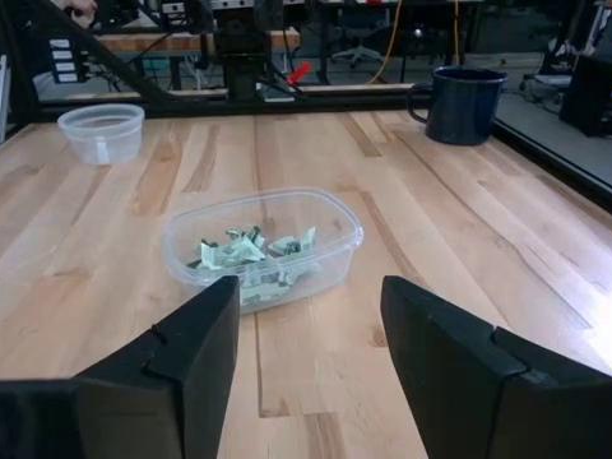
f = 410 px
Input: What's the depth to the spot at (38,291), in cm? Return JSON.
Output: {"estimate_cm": 31.1}
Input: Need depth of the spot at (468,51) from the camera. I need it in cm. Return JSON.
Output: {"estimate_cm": 416.3}
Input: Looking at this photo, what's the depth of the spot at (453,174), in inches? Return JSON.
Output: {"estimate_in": 20.0}
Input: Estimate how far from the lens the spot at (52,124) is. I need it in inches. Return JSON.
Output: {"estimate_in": 25.3}
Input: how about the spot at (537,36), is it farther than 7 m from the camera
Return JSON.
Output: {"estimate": false}
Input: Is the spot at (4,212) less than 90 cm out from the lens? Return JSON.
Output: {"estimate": true}
